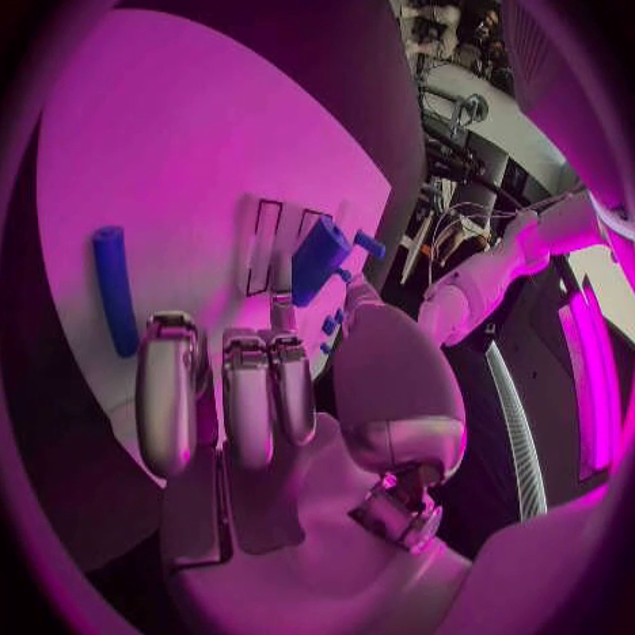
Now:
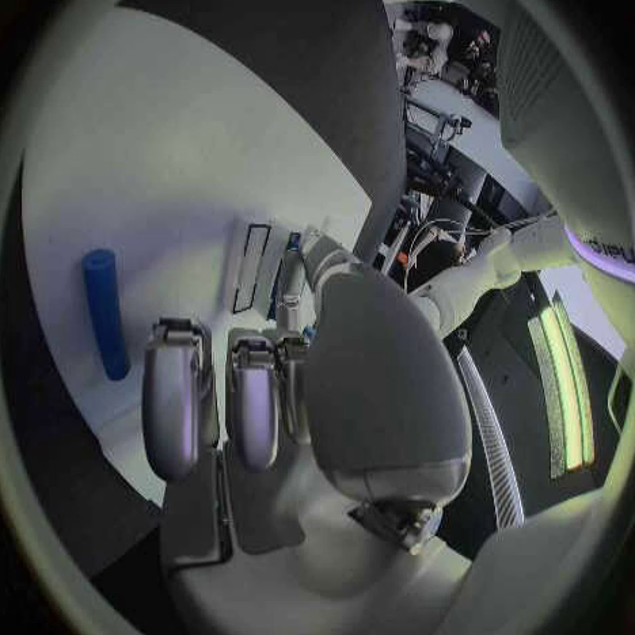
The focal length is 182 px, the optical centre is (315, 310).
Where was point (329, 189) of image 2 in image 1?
[343, 170]
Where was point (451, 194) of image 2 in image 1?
[473, 177]
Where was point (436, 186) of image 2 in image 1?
[458, 170]
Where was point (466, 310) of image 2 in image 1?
[494, 298]
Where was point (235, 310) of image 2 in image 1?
[249, 292]
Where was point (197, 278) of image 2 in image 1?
[209, 257]
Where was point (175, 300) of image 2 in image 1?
[187, 278]
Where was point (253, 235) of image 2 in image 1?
[263, 211]
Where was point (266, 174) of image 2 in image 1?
[276, 152]
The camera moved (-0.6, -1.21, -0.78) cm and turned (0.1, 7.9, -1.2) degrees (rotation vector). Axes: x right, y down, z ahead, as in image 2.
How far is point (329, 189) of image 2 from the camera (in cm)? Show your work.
In image 1: (343, 170)
Lens distortion: too large to triangulate
Depth ≈ 17.7 cm
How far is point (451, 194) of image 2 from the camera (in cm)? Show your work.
In image 1: (473, 177)
Lens distortion: too large to triangulate
Depth ≈ 48.4 cm
